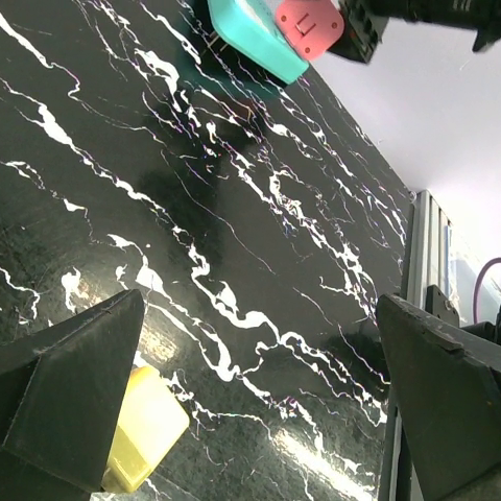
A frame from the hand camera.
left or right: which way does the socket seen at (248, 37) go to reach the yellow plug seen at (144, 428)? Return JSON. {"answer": "left"}
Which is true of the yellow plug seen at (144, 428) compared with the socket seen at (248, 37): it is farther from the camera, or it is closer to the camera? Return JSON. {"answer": "closer"}
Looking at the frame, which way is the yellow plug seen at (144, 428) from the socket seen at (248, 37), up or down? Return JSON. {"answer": "down"}
